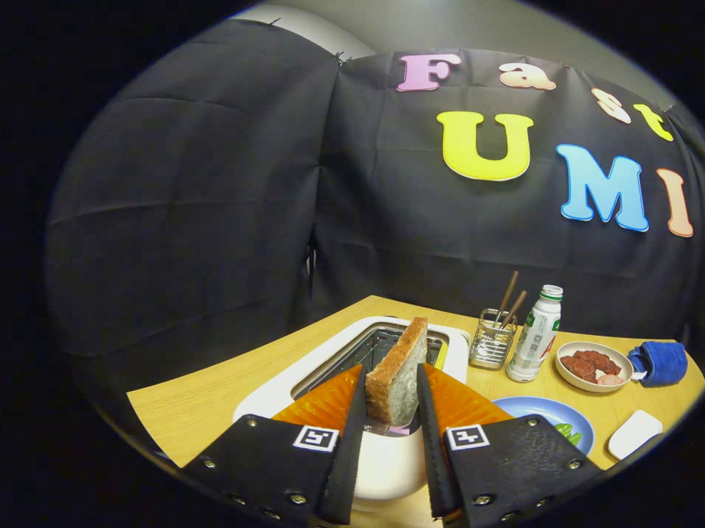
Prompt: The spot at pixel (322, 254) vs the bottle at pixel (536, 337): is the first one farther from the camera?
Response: yes

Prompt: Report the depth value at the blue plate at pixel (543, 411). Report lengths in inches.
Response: 7.1 in, roughly.

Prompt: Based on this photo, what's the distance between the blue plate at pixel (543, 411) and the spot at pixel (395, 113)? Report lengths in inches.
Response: Close to 39.6 in.

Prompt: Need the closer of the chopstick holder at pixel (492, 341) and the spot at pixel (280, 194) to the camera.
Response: Closer: the chopstick holder at pixel (492, 341)

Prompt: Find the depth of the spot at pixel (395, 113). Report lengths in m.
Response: 0.671 m, roughly.

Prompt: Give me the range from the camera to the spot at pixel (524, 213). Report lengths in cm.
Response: Depth: 52.3 cm.

